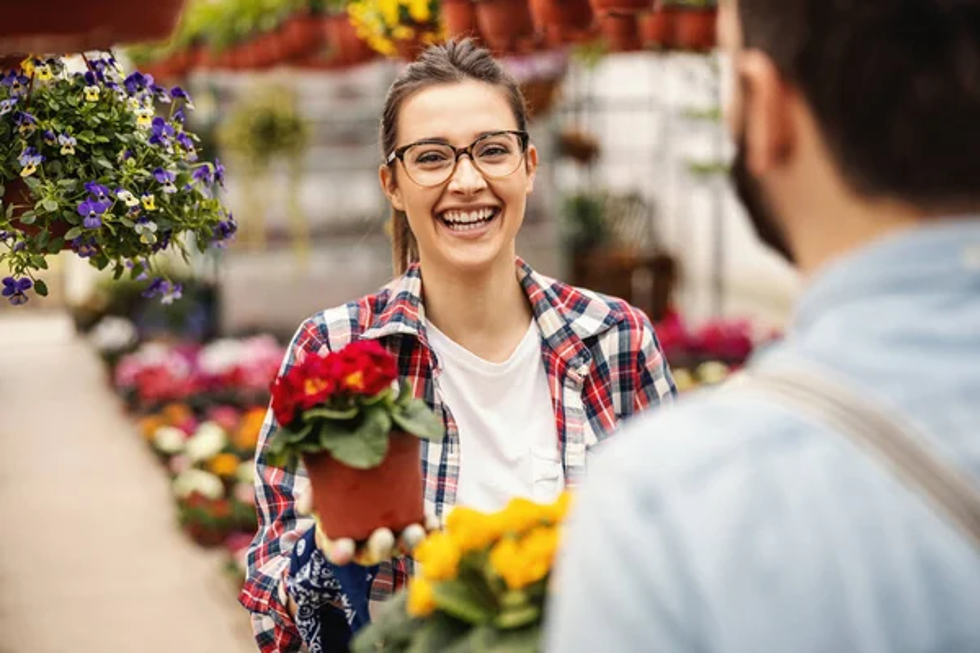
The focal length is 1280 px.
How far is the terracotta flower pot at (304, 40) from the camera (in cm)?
539.8
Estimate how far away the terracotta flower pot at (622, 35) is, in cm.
366.0
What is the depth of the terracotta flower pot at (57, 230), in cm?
167.9
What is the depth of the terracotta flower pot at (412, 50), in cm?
370.9
